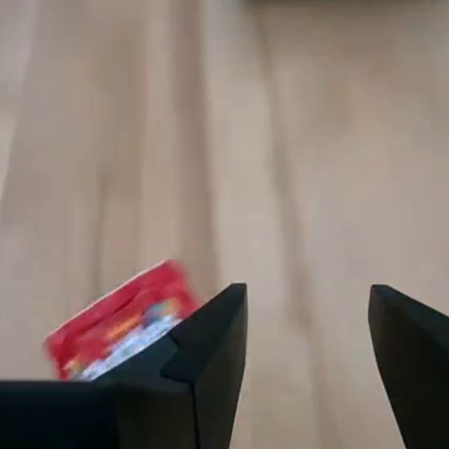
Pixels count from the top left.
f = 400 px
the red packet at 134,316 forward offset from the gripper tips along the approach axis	8.7 cm.
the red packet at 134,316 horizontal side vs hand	Left.
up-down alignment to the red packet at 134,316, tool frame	Down: 6.4 cm.
